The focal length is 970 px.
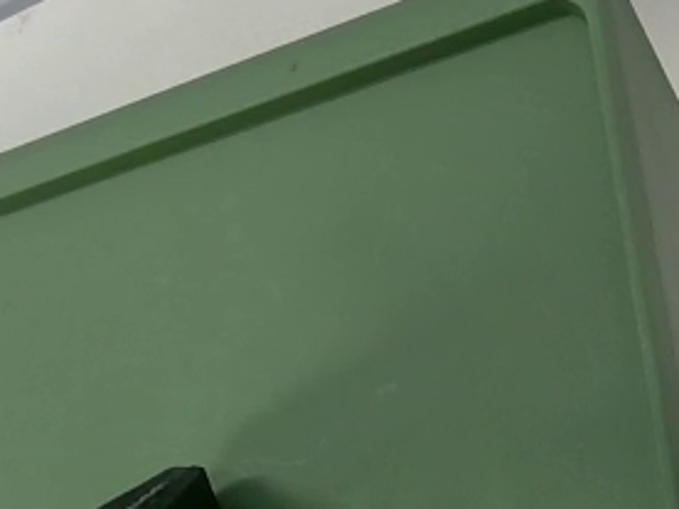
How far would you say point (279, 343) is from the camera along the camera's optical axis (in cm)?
15.3

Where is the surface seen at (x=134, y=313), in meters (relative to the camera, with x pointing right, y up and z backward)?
(-0.034, -0.010, -0.169)

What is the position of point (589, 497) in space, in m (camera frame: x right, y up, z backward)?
(0.033, -0.032, -0.123)

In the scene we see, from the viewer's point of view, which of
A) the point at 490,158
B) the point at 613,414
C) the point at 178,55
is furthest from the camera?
the point at 178,55

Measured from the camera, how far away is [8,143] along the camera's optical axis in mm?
542

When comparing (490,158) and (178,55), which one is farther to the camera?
(178,55)

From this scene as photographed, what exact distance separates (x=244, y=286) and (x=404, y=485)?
1.70 inches

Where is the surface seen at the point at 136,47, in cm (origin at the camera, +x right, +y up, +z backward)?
(-9.9, 10.1, -51.0)

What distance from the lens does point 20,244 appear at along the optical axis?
186mm

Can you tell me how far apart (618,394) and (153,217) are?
0.087 meters

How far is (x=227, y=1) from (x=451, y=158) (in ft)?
1.187

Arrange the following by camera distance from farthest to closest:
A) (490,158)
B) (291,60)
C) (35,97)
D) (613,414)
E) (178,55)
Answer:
(35,97), (178,55), (291,60), (490,158), (613,414)

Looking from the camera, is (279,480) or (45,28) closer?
(279,480)

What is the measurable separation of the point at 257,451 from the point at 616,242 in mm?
63

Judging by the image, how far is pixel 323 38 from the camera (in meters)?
0.164

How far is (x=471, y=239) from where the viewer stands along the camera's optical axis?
0.142 meters

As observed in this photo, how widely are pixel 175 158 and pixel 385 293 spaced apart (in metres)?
0.050

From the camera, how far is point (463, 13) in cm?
15.1

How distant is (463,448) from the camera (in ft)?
0.438

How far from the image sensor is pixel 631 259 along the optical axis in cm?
12.9

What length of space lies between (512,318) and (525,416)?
0.047ft

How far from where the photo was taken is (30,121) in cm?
53.7
